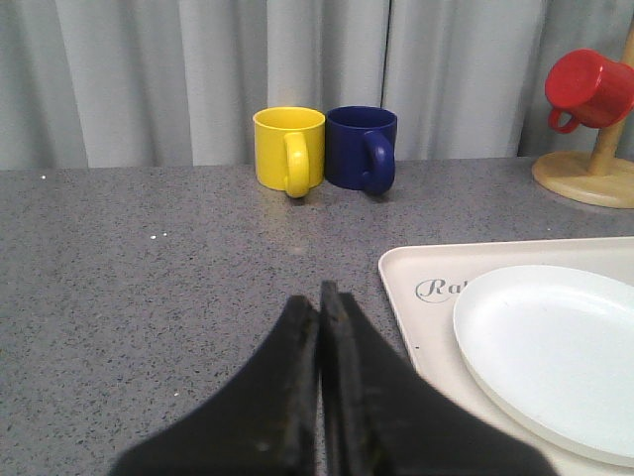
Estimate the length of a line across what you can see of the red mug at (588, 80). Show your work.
Real span ~ 8.7 cm
Edges: (586, 48), (593, 127)
Span in pixels = sqrt((593 - 586)**2 + (127 - 48)**2) = 79 px
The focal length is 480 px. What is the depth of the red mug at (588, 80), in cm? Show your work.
Distance from the camera = focal length * real span / span in pixels = 480 * 8.7 / 79 = 52.9 cm
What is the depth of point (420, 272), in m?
0.450
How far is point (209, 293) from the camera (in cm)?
42.1
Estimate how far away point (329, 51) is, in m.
0.622
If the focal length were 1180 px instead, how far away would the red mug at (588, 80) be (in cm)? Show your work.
Distance from the camera = focal length * real span / span in pixels = 1180 * 8.7 / 79 = 129.9 cm
